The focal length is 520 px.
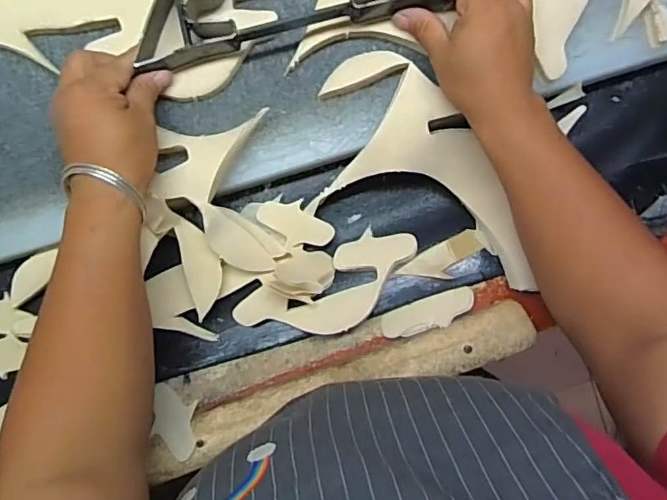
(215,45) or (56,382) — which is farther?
(215,45)

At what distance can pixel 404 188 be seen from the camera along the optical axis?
1.601 feet

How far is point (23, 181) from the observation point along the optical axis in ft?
1.427

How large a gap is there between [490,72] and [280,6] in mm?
191

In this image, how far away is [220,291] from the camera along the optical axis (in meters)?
0.456

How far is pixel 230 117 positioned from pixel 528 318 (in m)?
0.309

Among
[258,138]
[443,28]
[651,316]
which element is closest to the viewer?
[651,316]

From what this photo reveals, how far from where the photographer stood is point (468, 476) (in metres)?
0.249

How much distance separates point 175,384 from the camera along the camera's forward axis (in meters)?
0.461

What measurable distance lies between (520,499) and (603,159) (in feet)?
1.180

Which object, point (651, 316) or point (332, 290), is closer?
point (651, 316)

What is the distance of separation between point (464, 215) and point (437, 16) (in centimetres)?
17.1

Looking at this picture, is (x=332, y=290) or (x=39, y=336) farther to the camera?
(x=332, y=290)

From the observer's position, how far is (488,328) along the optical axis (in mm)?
439

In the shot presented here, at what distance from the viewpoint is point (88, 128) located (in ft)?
1.197

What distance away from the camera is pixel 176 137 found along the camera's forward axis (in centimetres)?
42.9

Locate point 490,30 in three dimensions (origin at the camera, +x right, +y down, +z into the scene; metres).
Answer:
(0.114, -0.159, 0.375)

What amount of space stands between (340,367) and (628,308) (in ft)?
0.719

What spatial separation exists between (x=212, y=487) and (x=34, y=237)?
0.288 m

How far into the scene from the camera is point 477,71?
386 millimetres

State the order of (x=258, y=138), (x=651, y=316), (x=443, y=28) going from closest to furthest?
(x=651, y=316) < (x=443, y=28) < (x=258, y=138)

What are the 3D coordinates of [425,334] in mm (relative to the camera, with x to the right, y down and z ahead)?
(79, 73, 446)

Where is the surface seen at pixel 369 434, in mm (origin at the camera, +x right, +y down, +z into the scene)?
(20, 102, 287)
